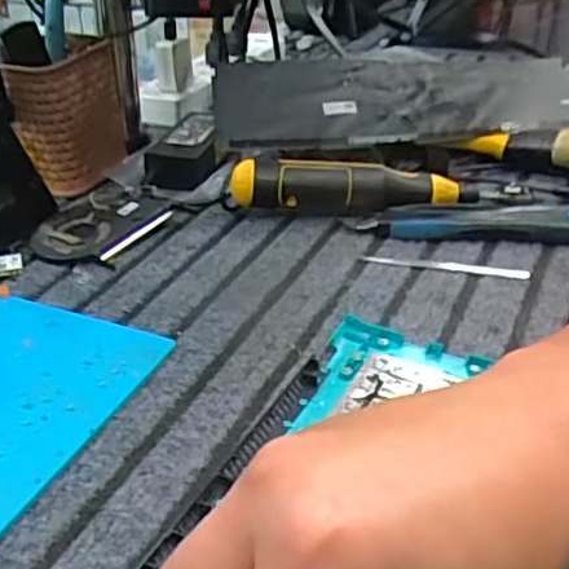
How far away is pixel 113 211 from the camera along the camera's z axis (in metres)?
0.557

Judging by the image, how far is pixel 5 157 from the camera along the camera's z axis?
1.862 ft

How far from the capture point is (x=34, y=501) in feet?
1.079

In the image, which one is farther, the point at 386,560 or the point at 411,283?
the point at 411,283

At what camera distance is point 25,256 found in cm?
52.1

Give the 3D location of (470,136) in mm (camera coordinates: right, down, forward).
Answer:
(152, -122, 648)

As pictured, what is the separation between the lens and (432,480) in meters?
0.207

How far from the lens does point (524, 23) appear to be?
1.374m

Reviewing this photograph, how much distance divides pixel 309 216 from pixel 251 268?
0.264 feet

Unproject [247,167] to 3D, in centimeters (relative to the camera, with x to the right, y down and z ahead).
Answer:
(-2.7, -8.6, 56.0)

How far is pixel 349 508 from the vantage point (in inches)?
7.69

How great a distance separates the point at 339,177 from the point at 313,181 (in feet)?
0.062

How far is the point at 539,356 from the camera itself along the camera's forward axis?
0.858 ft

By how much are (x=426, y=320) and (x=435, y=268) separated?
6.2 cm

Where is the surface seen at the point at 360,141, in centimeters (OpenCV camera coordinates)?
(6.2, -11.8, 64.1)

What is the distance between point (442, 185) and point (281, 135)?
14.8 cm

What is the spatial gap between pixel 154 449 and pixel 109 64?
36.7 cm

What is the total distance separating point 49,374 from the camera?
40.1cm

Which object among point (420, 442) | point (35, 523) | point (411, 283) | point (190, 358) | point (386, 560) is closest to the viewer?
point (386, 560)

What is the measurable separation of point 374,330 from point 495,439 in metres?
0.209

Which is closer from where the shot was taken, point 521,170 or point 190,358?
point 190,358

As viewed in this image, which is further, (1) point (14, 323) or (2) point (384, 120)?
(2) point (384, 120)

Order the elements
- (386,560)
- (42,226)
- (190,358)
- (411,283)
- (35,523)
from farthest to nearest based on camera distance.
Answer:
(42,226), (411,283), (190,358), (35,523), (386,560)
